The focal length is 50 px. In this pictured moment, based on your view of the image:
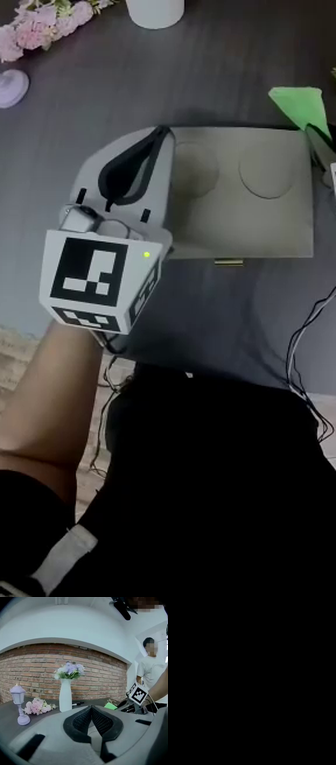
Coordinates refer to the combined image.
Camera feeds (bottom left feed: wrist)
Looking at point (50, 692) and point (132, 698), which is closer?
point (132, 698)

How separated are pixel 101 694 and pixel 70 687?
0.468 meters

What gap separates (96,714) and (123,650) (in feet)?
3.361

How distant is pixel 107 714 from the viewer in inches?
2.34

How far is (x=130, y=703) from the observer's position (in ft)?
0.493

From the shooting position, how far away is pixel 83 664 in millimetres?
602

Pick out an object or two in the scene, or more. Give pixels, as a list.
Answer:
- person (148, 670)

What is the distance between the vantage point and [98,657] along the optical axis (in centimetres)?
65.6

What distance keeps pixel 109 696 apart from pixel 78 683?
0.503 m

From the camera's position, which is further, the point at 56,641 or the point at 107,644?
the point at 107,644

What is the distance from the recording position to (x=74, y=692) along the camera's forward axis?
22.39 inches

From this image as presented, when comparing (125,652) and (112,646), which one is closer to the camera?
(112,646)

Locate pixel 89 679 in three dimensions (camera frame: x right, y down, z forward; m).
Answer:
(0.067, -0.023, 0.615)

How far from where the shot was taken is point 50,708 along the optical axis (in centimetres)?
29.8

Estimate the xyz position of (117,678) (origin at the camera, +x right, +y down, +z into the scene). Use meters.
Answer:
(0.571, -0.048, 0.733)

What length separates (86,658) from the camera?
2.009 ft

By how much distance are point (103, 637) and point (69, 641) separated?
484 millimetres

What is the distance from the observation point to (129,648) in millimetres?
698
